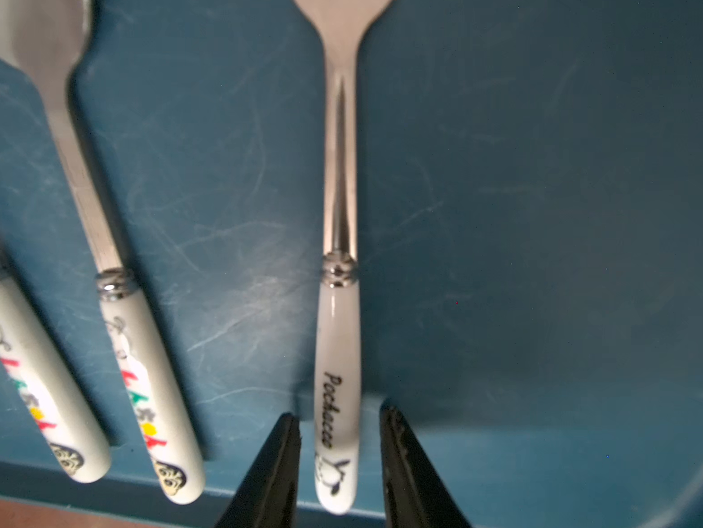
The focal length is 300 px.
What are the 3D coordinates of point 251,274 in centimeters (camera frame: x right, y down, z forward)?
(-2.7, 0.2, 8.0)

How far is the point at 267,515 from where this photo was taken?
62 millimetres

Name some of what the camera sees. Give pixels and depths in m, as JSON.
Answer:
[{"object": "lettered fork", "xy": [338, 180], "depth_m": 0.066}, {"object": "cartoon-handled spoon", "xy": [131, 331], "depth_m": 0.083}, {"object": "blue tray", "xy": [579, 226], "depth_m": 0.068}]

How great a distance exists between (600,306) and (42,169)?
141mm

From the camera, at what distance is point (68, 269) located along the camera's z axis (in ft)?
0.276

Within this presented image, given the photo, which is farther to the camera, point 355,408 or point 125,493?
point 125,493

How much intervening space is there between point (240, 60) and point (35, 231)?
7.3 cm

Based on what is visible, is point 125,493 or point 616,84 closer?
point 616,84

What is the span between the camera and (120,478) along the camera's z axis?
0.129 metres

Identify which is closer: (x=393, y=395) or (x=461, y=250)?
(x=461, y=250)

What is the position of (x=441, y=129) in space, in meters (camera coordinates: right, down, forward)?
(0.018, -0.026, 0.062)

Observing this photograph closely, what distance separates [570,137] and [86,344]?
142mm

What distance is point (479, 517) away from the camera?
0.113 metres

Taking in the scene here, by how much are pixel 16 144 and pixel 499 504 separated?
175mm

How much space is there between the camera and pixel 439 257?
0.240 ft

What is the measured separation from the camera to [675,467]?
0.094m

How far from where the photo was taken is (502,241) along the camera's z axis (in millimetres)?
71

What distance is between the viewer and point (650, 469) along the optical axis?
0.096 m
